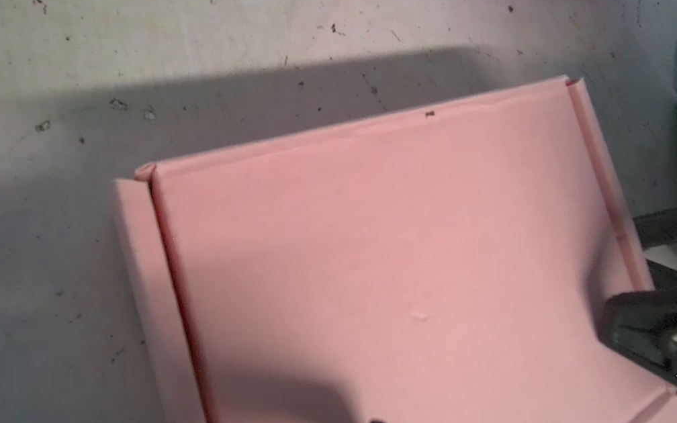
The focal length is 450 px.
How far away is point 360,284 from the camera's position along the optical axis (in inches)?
4.30

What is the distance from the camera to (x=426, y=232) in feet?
0.402

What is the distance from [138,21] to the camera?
0.130 metres

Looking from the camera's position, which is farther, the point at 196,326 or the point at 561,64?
the point at 561,64

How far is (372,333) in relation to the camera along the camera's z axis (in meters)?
0.109

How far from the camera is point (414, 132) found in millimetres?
126

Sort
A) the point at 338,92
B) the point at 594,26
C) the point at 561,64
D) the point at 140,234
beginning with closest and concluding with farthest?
the point at 140,234 < the point at 338,92 < the point at 561,64 < the point at 594,26

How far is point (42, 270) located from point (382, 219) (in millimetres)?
89

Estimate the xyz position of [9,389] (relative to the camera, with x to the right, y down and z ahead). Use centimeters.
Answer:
(-8.1, 4.1, 10.2)

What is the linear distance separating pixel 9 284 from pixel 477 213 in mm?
126

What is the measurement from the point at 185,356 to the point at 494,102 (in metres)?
0.113

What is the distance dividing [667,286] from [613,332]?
49 mm

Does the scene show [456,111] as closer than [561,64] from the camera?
Yes

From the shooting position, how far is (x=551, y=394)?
13.7 cm

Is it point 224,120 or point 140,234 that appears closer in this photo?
point 140,234

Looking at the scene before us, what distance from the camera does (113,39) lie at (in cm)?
12.6

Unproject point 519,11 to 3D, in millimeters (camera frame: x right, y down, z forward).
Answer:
(85, -91, 230)

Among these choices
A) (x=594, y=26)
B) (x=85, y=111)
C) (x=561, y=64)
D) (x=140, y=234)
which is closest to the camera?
(x=140, y=234)

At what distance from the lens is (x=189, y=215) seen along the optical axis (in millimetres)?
89

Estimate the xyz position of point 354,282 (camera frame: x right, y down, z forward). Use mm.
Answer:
(3, 15, 108)

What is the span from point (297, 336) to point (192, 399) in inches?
0.97

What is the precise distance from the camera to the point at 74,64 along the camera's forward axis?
0.390 ft

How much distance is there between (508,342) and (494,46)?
5.32 inches
